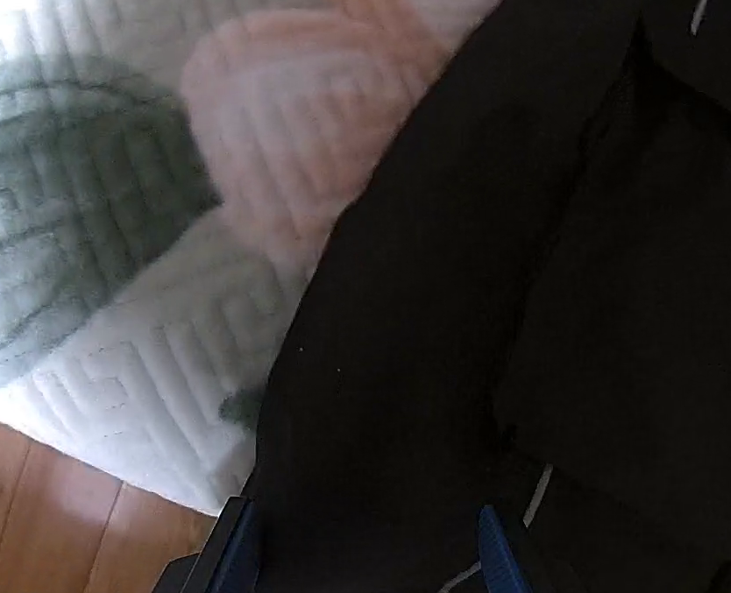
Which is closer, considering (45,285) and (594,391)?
(45,285)

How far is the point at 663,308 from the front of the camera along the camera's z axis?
156 mm

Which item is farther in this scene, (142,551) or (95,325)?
(142,551)

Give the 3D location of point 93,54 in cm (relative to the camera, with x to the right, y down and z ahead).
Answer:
(-6.8, -6.3, 11.5)

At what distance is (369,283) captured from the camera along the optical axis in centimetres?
12.8

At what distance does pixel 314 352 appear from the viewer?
0.126 meters

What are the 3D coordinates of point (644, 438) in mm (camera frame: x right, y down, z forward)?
(89, 43, 151)

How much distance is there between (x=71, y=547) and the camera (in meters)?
0.539

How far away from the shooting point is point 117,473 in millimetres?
138

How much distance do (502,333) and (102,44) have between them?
12.8cm

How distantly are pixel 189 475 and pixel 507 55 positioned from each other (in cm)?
15.0

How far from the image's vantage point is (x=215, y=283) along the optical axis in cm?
12.9

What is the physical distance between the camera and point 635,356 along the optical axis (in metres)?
0.151

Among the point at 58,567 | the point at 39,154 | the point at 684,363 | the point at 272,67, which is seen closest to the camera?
the point at 39,154

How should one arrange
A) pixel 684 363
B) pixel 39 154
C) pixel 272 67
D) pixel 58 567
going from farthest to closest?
pixel 58 567 → pixel 684 363 → pixel 272 67 → pixel 39 154

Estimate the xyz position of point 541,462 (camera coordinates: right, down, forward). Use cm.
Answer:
(5.1, 4.7, 14.4)

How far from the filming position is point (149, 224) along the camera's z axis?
0.401ft

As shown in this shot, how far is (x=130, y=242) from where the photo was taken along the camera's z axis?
0.397ft

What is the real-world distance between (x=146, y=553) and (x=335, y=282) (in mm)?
605

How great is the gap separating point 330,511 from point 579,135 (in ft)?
0.400

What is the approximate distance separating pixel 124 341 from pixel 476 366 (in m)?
0.088

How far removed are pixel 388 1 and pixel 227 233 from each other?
8.6 centimetres

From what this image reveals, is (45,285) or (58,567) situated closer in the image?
(45,285)
